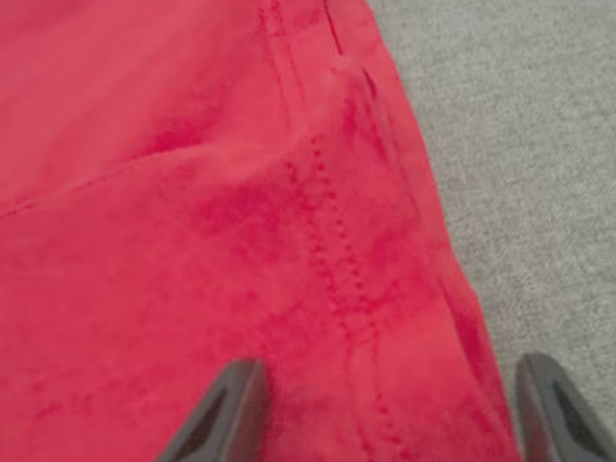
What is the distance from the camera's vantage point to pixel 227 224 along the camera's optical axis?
0.408 feet

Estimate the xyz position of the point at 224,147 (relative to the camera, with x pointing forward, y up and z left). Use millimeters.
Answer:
(140, 16, 16)

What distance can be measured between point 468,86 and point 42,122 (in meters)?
0.109

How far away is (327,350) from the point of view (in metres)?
0.106

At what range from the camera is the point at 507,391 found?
3.90 inches

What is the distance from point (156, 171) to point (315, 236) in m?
0.035

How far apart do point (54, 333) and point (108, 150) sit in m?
0.056

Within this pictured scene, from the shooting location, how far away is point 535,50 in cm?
16.4

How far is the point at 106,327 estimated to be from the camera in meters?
0.120

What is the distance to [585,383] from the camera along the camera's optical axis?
0.310ft

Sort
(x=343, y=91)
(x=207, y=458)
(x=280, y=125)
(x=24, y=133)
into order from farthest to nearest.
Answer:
1. (x=24, y=133)
2. (x=280, y=125)
3. (x=343, y=91)
4. (x=207, y=458)

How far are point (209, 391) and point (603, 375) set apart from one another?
6.3 centimetres

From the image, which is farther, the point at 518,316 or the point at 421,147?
the point at 421,147

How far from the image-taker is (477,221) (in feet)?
0.412

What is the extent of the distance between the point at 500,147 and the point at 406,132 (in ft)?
0.069

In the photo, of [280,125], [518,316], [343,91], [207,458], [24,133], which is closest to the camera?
[207,458]

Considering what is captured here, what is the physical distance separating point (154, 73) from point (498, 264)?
0.107 meters

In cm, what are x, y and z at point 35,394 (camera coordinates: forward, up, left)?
(11.4, -2.8, 4.7)

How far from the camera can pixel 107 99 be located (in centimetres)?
17.9

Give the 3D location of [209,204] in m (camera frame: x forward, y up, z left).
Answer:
(0.127, 0.004, 0.018)

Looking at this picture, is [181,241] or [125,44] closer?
[181,241]

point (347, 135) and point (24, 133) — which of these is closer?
point (347, 135)

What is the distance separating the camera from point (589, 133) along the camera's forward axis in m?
0.136
